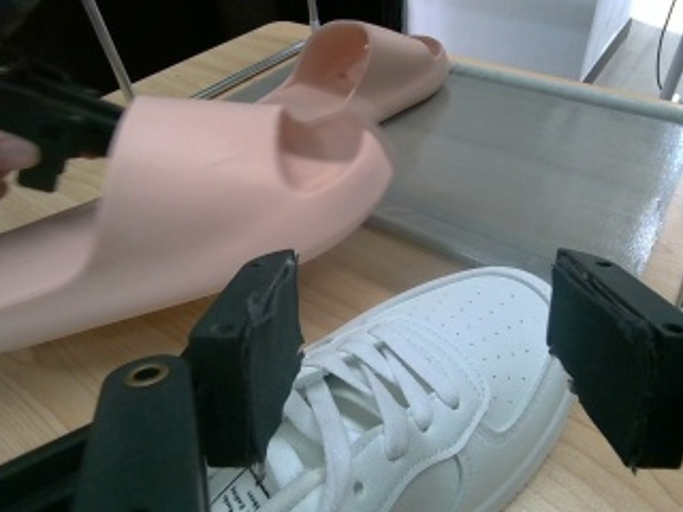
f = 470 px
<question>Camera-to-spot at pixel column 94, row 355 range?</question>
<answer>~11.2 in.</answer>
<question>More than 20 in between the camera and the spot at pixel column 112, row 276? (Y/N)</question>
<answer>N.</answer>
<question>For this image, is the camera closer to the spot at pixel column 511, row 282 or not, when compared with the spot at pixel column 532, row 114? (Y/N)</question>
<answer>Y.</answer>
